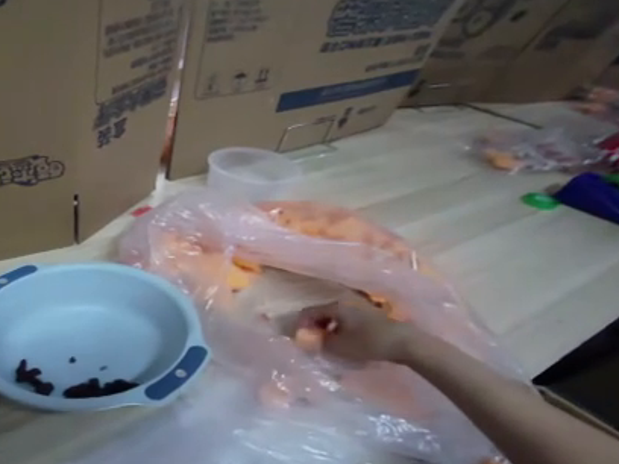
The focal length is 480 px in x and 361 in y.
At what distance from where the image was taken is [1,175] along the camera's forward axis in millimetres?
462

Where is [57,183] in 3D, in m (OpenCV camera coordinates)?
(-0.287, -0.083, 0.522)

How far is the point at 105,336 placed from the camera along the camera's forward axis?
0.478m

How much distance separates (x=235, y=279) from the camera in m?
0.645

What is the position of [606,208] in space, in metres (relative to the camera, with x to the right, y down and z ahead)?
(0.510, -0.043, 1.144)

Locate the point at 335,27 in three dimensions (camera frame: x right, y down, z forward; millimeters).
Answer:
(28, -449, 931)

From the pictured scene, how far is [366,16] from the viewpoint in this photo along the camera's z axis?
95.9cm

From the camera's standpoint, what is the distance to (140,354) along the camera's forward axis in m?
0.479

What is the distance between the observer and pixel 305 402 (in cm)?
46.9

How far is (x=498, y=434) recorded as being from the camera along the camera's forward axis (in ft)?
1.284

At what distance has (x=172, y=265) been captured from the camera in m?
0.544

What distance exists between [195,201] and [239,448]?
0.338m

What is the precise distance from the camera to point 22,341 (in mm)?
437
